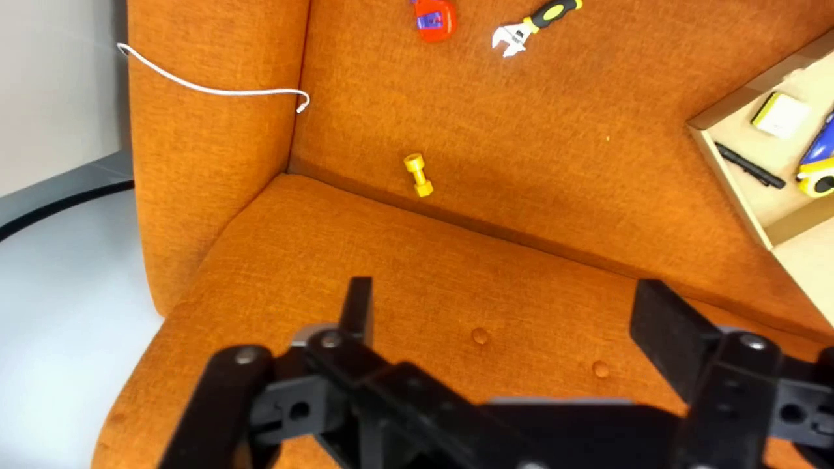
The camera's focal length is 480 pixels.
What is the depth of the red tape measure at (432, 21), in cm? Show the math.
Physical size ≈ 5.8 cm
Edges: (416, 21), (455, 21)
Apparent size = 455 − 416 = 39 px
Distance from the camera = focal length × physical size / apparent size = 480 × 5.8 / 39 = 71.4 cm
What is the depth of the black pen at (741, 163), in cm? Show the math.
Physical size ≈ 12.2 cm
Edges: (717, 149), (782, 187)
Apparent size = √((782 − 717)² + (187 − 149)²) = 75 px
Distance from the camera = focal length × physical size / apparent size = 480 × 12.2 / 75 = 78.1 cm
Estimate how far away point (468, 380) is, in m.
0.652
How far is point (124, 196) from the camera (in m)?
1.122
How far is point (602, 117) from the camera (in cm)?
75.9
